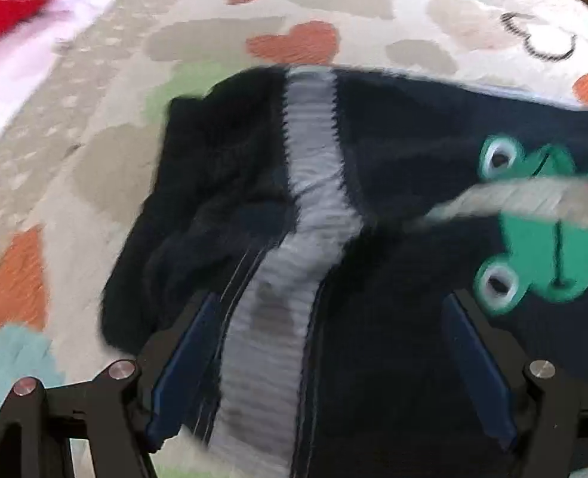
> How far is the green frog seen at <533, 250> from me, looking through this camera? Roughly is fine.
19 centimetres
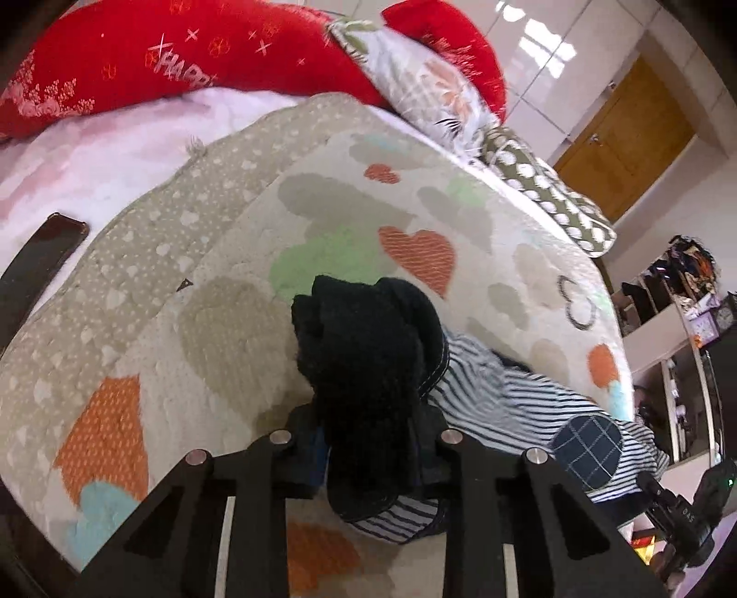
> How far is the spot at pixel <459, 169> from me, looking through this camera? Roughly is fine.
46 centimetres
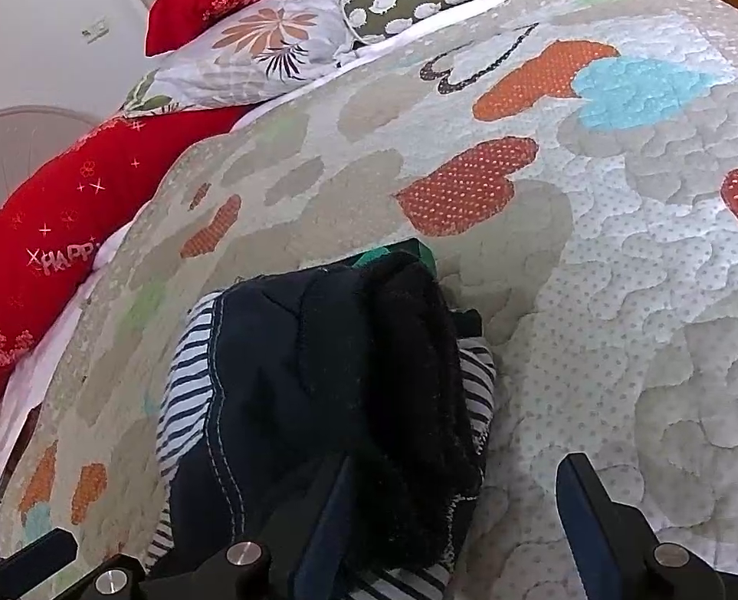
> How far is the pants seen at <309, 394> from me, looking through this camera? Roughly is fine.
13 centimetres
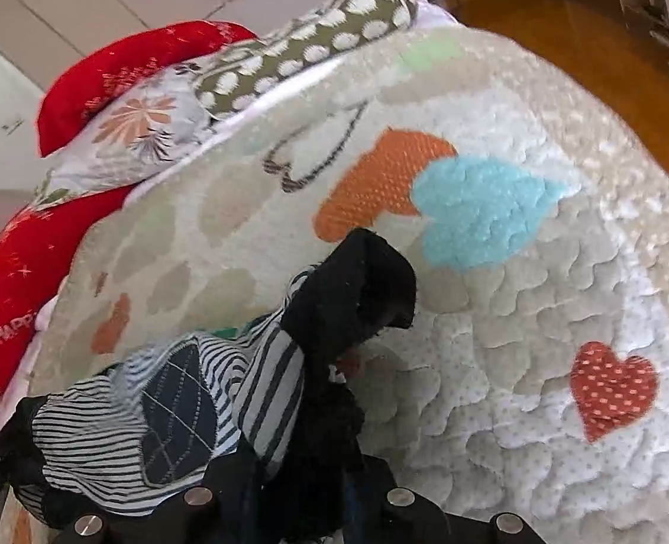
> How far is the spot at pixel <534, 370> from me, looking through this camera? Roughly is fine.
14 centimetres
